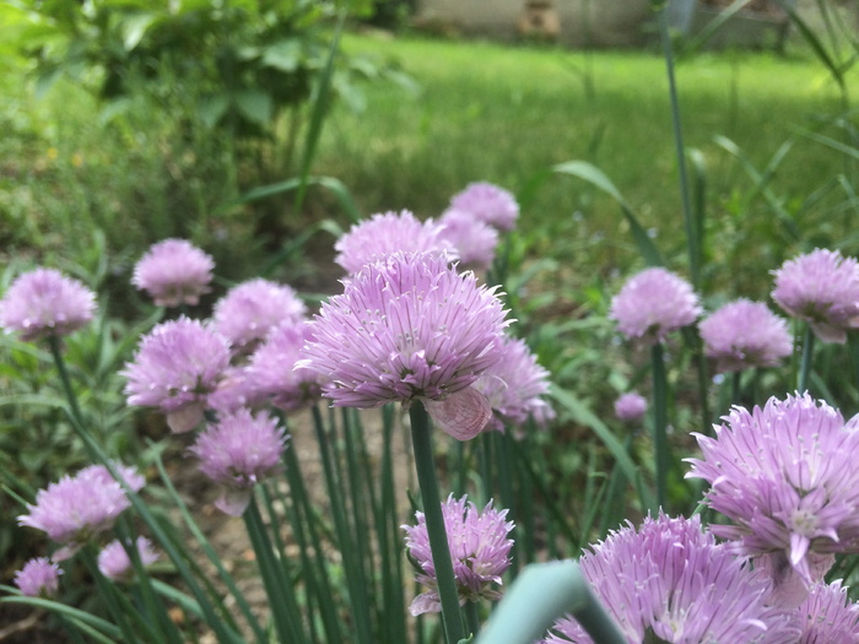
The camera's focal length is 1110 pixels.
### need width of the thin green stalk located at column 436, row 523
0.3 cm.

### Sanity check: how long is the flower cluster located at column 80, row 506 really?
3.4 cm.

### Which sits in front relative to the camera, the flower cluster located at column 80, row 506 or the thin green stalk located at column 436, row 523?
The thin green stalk.

